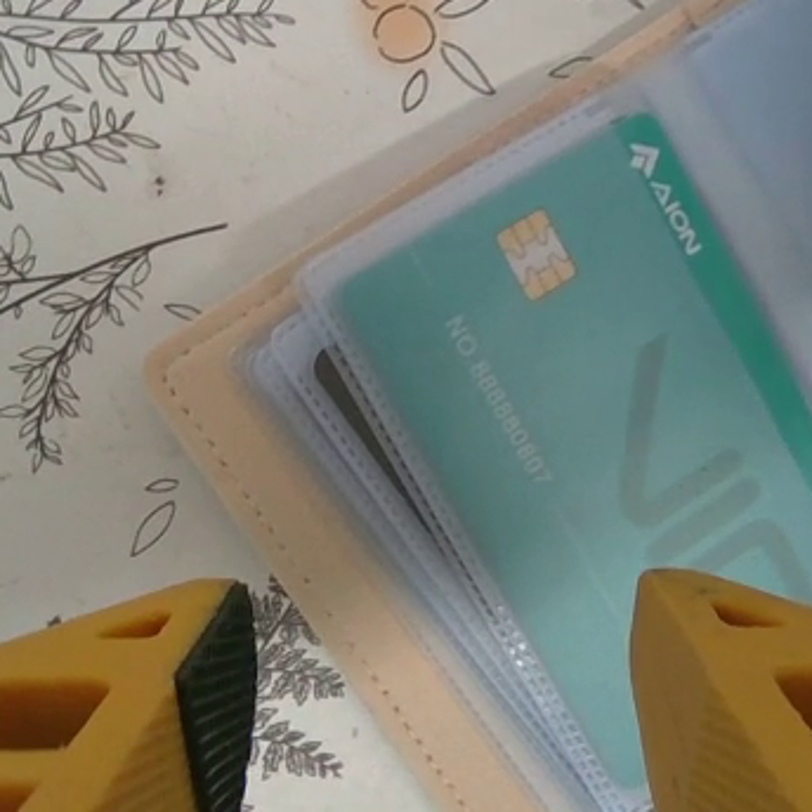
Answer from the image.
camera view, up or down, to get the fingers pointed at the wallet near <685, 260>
I'd say up.
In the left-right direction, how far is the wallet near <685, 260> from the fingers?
Approximately 37 mm right.
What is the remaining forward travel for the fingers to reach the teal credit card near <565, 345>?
Approximately 49 mm.
